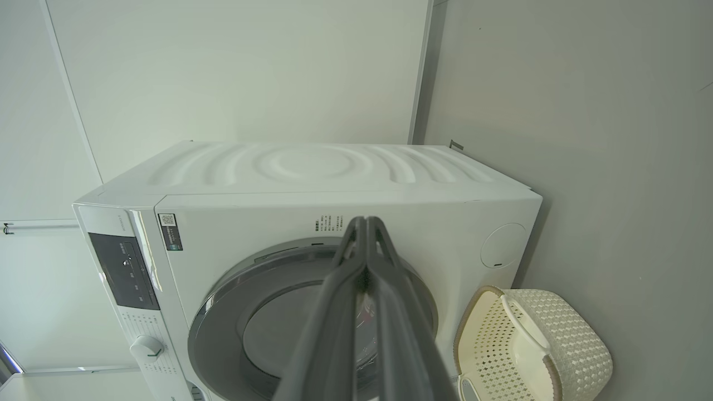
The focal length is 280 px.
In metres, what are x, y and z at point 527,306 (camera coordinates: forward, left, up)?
(0.479, -0.307, -0.154)

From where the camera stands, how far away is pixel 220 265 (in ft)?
1.54

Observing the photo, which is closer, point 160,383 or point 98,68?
point 160,383

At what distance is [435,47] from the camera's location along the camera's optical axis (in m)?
1.00

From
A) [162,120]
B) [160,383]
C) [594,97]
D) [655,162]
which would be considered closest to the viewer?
[655,162]

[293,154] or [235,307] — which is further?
[293,154]

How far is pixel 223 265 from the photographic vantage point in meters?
0.47

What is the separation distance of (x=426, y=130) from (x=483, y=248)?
0.75 m

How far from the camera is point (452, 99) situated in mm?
931

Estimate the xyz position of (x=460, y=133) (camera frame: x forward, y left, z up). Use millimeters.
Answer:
(883, -340, 286)

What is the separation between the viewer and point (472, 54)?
0.81 metres

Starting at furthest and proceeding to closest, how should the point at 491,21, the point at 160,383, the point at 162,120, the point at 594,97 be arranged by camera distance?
the point at 162,120 → the point at 491,21 → the point at 160,383 → the point at 594,97

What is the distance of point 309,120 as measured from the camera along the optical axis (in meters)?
0.99

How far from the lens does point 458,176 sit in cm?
63.1

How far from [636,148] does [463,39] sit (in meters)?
0.66

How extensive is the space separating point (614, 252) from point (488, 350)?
35.9 cm

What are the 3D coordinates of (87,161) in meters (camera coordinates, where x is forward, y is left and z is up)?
(0.888, 0.912, 0.200)

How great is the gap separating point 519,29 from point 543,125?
255mm

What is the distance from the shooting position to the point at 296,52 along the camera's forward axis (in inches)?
34.91

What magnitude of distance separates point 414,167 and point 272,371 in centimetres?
58.9

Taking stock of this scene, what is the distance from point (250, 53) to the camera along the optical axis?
0.86 metres

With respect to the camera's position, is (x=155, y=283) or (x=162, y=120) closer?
(x=155, y=283)

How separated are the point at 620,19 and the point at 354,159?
551 mm
